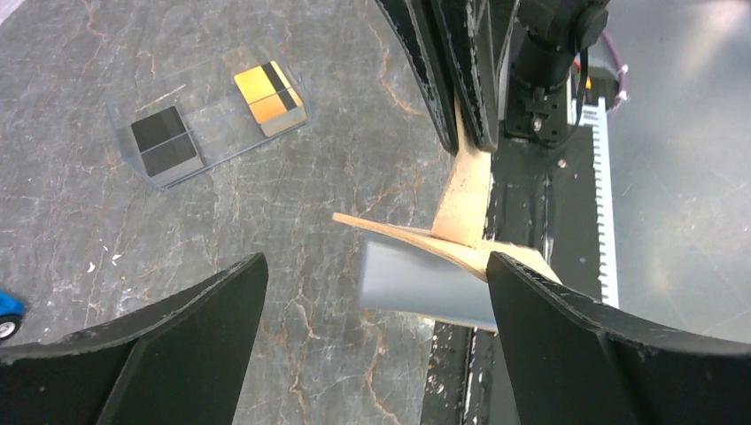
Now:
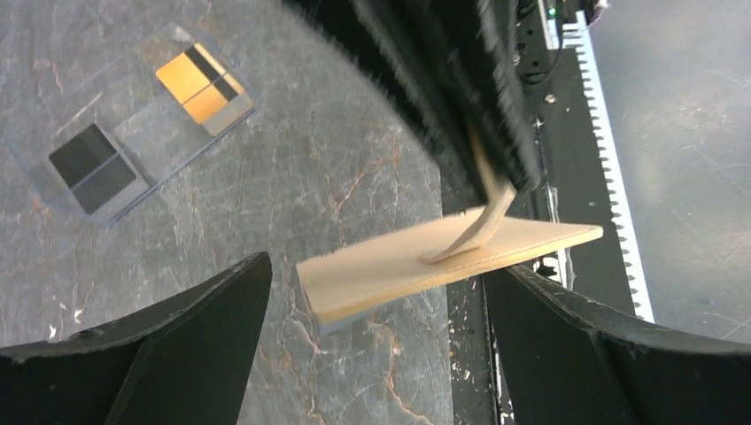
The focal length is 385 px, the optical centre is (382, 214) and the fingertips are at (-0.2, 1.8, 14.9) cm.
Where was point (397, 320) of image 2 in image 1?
[388, 323]
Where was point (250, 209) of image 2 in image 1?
[282, 202]
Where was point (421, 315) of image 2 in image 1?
[410, 324]
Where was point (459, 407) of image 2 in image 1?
[427, 416]
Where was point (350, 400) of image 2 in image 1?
[330, 385]
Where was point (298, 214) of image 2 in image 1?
[322, 215]
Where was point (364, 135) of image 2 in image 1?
[394, 161]
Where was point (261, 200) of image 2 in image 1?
[294, 197]
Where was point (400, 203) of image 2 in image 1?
[413, 224]
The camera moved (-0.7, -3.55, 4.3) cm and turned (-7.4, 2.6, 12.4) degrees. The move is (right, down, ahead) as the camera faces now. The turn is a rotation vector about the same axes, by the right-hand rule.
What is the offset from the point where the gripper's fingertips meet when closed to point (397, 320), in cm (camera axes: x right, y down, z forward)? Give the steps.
In image 1: (388, 323)
Lens distortion: small
Corrected for the turn = (388, 323) rotated by (7.4, -2.6, -12.4) degrees = (388, 269)
Shift in y = 269 - 320 = -51 px
Pixels from centre = 269 - 214 = 55 px
Depth = (focal length * move down - pixels from centre * move ahead) / shift = (385 * (-3.55) - 55 * 4.3) / (-51) = (-1366.75 - 236.5) / (-51) = -1603.25 / (-51) = 31.4 cm
Right of the camera = (x - centre x) * depth / focal length = (397 - 382) * 31.4 / 385 = 1.2 cm
Down from the camera = (y - centre y) * depth / focal length = (320 - 214) * 31.4 / 385 = 8.6 cm
Offset = (right, down, depth) - fingertips = (1.2, 8.6, 31.4) - (-0.2, 1.8, 14.9) = (1.4, 6.8, 16.5) cm
If I closed now, would that point be between the fingertips? no
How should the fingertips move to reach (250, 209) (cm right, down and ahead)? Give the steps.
In image 1: (282, 202)
Lens distortion: small
Corrected for the turn = (282, 202) rotated by (7.4, -2.6, -12.4) degrees = (257, 176)
Shift in y = 176 - 209 = -33 px
Pixels from centre = 176 - 214 = -38 px
Depth = (focal length * move down - pixels from centre * move ahead) / shift = (385 * (-3.55) - (-38) * 4.3) / (-33) = (-1366.75 - (-163.4)) / (-33) = -1203.35 / (-33) = 36.5 cm
Right of the camera = (x - centre x) * depth / focal length = (250 - 382) * 36.5 / 385 = -12.5 cm
Down from the camera = (y - centre y) * depth / focal length = (209 - 214) * 36.5 / 385 = -0.5 cm
Offset = (right, down, depth) - fingertips = (-12.5, -0.5, 36.5) - (-0.2, 1.8, 14.9) = (-12.3, -2.3, 21.6) cm
If I closed now, would that point be between the fingertips? no
